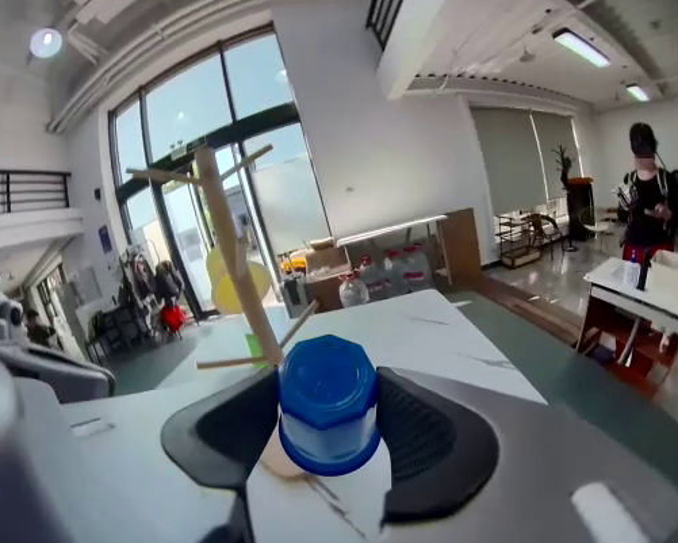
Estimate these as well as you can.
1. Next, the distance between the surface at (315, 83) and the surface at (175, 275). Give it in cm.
326.7
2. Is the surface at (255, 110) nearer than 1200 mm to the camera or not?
no
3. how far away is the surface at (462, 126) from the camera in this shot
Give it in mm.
2247
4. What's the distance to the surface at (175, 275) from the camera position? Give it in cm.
242.7
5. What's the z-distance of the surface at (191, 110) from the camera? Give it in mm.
2162
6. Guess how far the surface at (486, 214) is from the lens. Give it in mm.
2569
